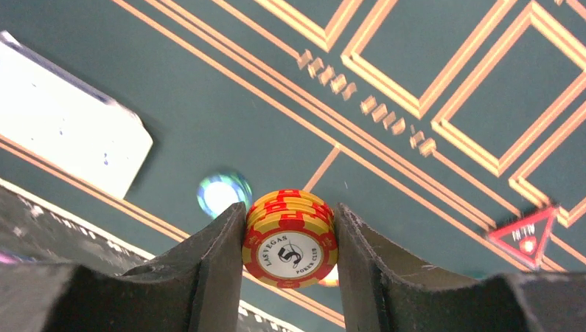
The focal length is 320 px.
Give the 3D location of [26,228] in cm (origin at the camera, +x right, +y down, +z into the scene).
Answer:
(-25.2, 5.9, 29.9)

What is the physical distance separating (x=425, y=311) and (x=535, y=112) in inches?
11.04

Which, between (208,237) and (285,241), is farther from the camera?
(285,241)

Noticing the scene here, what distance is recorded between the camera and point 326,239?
5.01 inches

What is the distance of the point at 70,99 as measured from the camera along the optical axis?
23.9cm

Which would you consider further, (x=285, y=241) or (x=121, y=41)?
(x=121, y=41)

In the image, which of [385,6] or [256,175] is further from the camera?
[256,175]

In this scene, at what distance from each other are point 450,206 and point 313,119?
0.489 ft

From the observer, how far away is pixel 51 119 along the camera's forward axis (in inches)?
9.61

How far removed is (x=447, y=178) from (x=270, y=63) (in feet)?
0.59

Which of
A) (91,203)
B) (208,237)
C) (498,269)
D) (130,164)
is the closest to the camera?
(208,237)

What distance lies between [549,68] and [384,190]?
0.16m

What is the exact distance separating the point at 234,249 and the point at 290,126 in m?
0.17

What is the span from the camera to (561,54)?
0.791ft

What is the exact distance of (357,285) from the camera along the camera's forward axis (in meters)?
0.09

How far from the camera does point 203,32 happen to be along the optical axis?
23.9 centimetres

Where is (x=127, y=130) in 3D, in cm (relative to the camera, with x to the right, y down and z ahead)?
(-12.8, -2.7, 24.7)

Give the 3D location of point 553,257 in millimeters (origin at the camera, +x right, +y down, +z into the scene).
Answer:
(254, 89, 306)

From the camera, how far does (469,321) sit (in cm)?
4.1

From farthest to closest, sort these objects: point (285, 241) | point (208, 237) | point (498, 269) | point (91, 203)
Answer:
point (498, 269) > point (91, 203) > point (285, 241) > point (208, 237)

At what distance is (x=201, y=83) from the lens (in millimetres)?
252

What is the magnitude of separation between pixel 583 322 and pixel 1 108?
1.089 feet

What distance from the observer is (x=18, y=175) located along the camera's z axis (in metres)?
0.28
